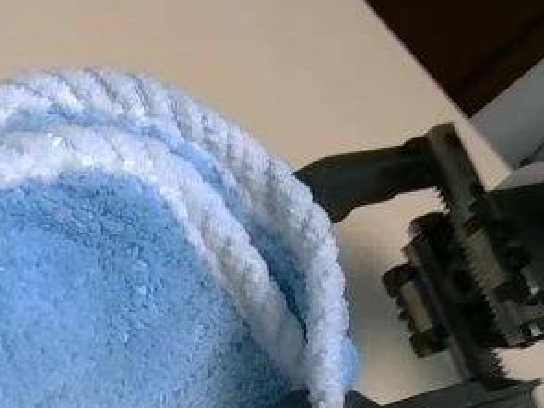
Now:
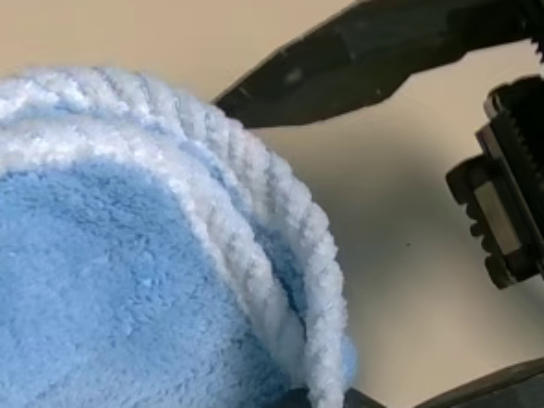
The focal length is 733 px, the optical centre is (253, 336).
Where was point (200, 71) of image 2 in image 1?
hidden
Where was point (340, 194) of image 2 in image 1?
hidden
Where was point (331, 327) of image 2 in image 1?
moved
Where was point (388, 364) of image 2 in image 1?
out of view
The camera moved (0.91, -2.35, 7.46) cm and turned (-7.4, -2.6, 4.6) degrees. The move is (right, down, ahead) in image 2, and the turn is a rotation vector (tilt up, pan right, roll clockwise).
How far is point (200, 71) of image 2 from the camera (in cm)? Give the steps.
Match in image 1: hidden, so can't triangulate
Depth ~ 28.3 cm
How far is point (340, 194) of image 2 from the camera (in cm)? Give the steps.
Match in image 1: hidden, so can't triangulate
Depth ~ 30.1 cm
